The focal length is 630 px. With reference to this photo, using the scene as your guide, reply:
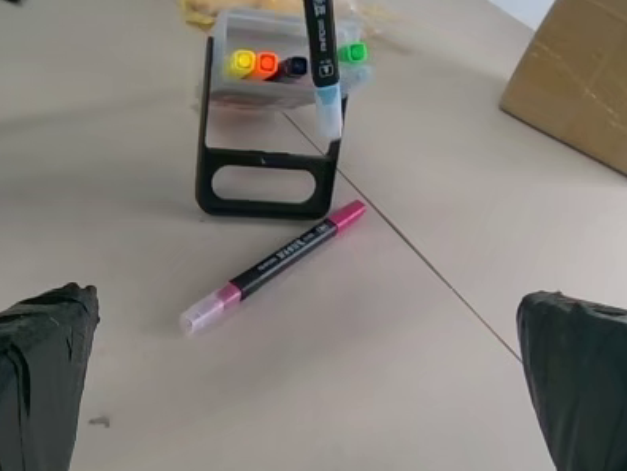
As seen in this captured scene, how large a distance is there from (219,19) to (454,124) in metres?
0.228

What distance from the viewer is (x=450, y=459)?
0.876 ft

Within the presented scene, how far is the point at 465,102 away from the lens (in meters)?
0.517

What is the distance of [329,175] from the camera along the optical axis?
0.346 metres

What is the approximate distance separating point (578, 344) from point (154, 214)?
26.8 centimetres

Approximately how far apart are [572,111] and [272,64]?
28.7cm

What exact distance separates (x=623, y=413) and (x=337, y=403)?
0.204 m

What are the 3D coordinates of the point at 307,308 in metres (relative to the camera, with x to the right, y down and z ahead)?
(-0.004, 0.036, 0.308)

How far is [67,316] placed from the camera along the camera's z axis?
8.6 cm

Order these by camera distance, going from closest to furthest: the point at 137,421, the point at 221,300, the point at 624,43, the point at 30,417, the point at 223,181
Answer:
the point at 30,417 → the point at 137,421 → the point at 221,300 → the point at 223,181 → the point at 624,43

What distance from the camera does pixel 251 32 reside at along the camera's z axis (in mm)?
314

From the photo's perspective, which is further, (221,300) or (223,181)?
(223,181)

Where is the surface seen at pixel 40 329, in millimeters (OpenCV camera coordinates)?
(-35, 12, 76)

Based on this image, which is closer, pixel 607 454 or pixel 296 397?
pixel 607 454

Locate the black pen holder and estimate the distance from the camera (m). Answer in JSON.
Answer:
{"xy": [265, 176], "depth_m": 0.366}

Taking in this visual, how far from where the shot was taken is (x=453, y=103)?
0.509 metres

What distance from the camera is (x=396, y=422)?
0.273 m

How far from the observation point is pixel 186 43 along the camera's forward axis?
18.45 inches
